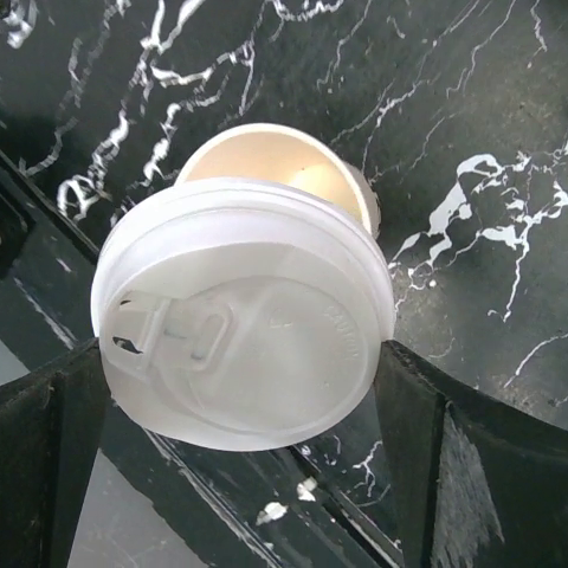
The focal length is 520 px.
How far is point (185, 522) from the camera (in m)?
0.402
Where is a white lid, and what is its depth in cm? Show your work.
Location: (240, 302)
Edges: (93, 292), (390, 338)
Apparent size = √((390 - 93)² + (338 - 292)²) = 301 px
Physical size ≈ 8.1 cm
Depth = focal length × physical size / apparent size = 520 × 8.1 / 301 = 14.0 cm
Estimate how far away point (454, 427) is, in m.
0.085
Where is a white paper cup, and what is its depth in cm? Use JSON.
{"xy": [269, 153], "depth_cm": 20.5}
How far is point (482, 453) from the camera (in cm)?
7.5
